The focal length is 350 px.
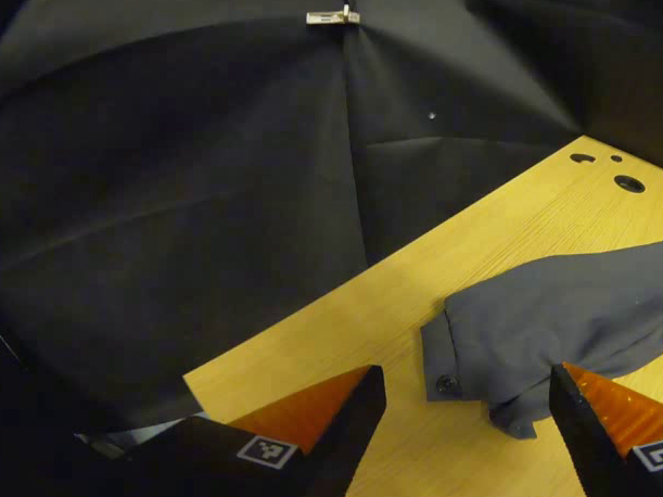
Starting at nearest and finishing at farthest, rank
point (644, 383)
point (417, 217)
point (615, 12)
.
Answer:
1. point (644, 383)
2. point (615, 12)
3. point (417, 217)

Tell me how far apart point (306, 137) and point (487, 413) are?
22.29 inches

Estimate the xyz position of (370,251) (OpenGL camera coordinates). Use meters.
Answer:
(0.088, -0.007, -0.786)

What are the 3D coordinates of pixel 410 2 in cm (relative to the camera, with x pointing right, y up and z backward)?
(9.1, 49.7, -47.2)

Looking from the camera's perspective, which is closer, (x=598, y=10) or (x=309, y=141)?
(x=598, y=10)

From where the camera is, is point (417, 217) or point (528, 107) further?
point (417, 217)

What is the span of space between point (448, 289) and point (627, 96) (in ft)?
1.61

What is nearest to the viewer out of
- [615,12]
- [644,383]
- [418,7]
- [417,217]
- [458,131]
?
[644,383]

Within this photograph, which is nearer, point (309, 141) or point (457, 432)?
point (457, 432)

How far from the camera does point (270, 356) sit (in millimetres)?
278

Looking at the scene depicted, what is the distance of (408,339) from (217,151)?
480 mm

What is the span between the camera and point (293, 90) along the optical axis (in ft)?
1.82

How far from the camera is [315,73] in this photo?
1.793 ft

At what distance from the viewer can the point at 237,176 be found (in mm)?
607

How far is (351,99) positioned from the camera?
59.0cm

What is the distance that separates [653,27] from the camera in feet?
0.75

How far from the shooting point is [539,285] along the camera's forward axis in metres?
0.26

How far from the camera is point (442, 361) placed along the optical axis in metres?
0.23

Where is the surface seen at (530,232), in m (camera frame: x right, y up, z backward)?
(0.218, 0.018, -0.338)

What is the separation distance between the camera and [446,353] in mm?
236

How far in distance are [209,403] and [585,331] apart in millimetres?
315

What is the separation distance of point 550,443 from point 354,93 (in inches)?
25.19

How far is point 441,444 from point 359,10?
688 millimetres
